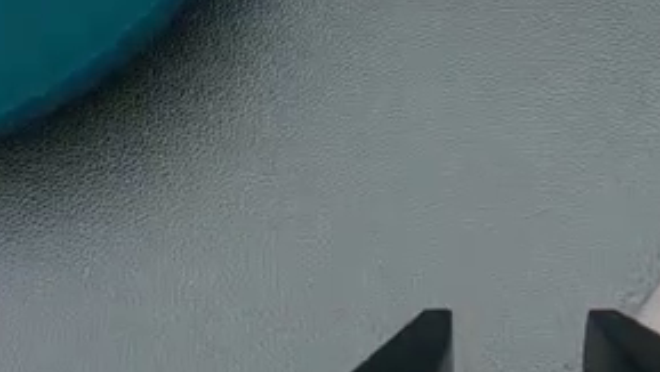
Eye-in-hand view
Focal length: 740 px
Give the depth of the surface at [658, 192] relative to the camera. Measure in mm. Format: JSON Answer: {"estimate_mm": 183}
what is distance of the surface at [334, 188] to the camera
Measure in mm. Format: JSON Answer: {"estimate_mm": 200}
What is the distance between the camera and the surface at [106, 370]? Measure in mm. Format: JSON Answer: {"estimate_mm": 193}
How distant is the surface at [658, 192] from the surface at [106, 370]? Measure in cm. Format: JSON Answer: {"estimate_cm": 14.8}
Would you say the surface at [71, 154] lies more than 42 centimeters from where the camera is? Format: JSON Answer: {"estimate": false}
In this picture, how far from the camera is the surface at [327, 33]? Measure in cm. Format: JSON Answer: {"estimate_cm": 21.8}
